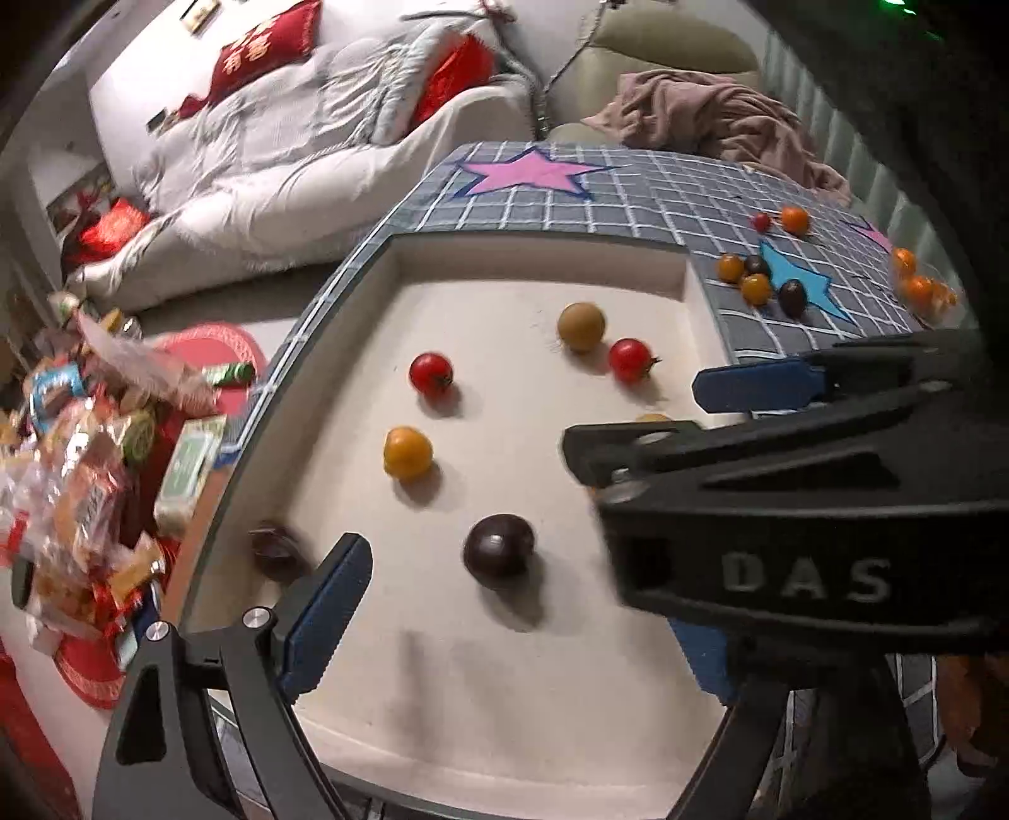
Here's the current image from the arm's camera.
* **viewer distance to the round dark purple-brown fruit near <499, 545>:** 4.9 inches
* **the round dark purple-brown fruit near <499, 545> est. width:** 1.0 inches
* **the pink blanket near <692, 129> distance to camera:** 26.4 inches
